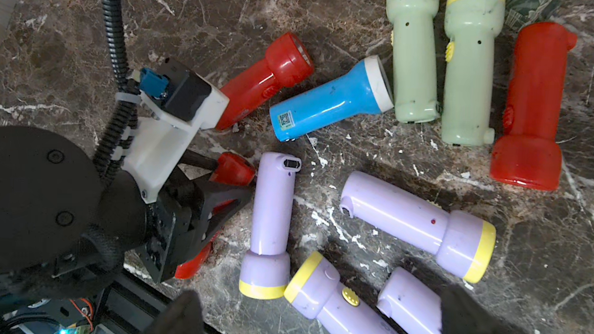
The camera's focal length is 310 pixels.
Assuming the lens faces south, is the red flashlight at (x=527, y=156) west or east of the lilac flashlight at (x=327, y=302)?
west

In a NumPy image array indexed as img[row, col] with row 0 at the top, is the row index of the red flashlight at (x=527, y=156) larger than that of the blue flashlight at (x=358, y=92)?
yes

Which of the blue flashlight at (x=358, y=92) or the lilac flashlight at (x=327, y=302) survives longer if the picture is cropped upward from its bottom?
the blue flashlight

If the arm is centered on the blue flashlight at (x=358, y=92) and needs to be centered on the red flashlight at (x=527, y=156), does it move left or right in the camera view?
right

